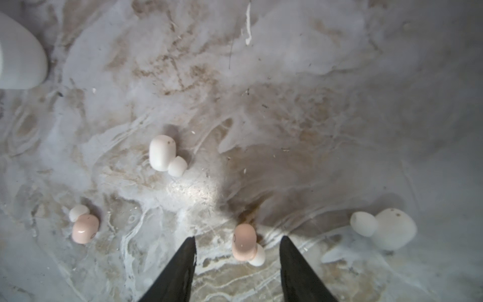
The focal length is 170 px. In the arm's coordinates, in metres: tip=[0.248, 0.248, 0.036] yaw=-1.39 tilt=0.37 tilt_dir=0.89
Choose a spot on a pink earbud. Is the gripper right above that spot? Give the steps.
Pink earbud: pixel (244, 246)
Going straight down, the gripper lands at: (242, 226)
Gap right in the picture ≈ 0.002 m
Gap up in the picture ≈ -0.010 m
Picture right, in the arm's axes = (cos(yaw), sin(yaw)) = (cos(-1.39), sin(-1.39)) = (0.180, -0.984)
Picture up, in the arm's axes = (-sin(yaw), cos(yaw)) = (0.984, 0.180)
Move = gap right · picture right + gap up · picture up = 0.002 · (0.180, -0.984) + (-0.010) · (0.984, 0.180) = (-0.009, -0.004) m
New position = tip + move = (0.248, 0.248) + (-0.009, -0.004) = (0.239, 0.244) m
Distance to move = √((-0.009)² + (-0.004)²) = 0.010 m
Lined up (within 0.02 m)? 0.010 < 0.02, so yes
